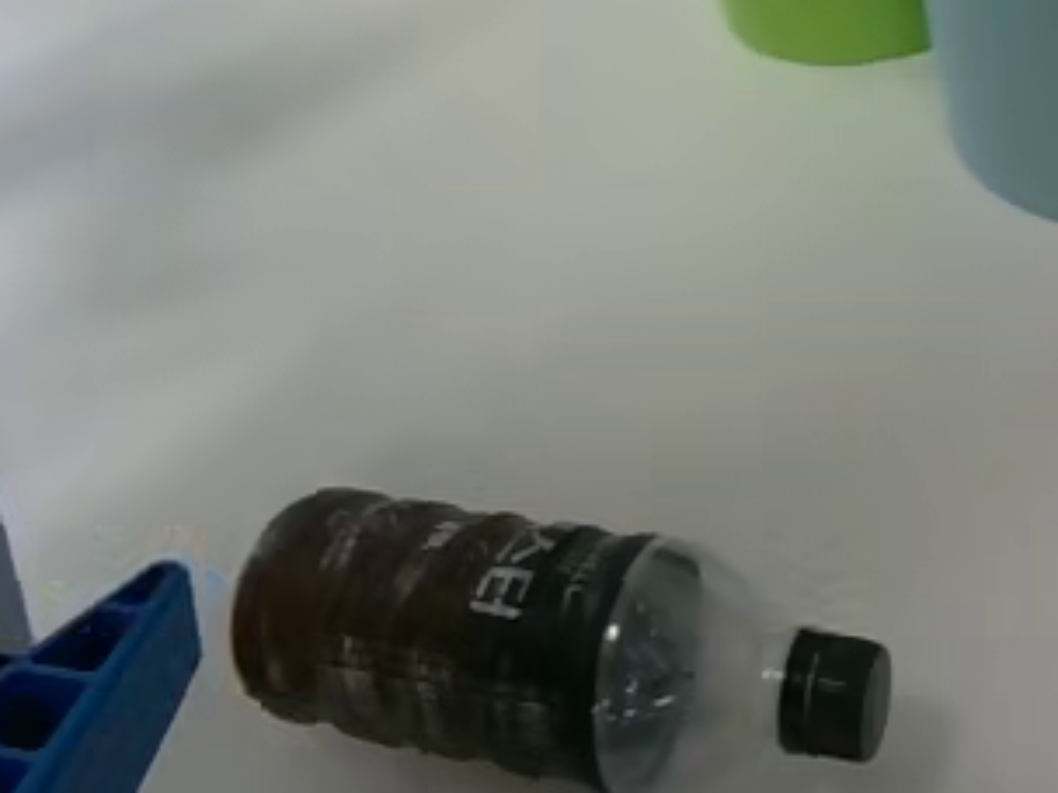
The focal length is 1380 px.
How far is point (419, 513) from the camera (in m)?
0.397
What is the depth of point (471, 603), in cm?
36.5
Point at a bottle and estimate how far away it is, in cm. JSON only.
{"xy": [617, 666], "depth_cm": 34.8}
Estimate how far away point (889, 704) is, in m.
0.361
